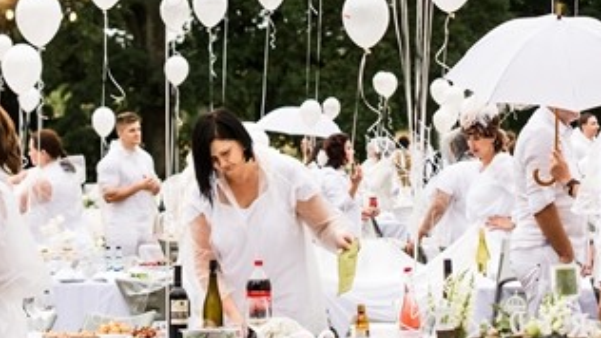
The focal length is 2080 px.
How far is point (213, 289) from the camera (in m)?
7.69
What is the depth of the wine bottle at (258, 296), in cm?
758.2
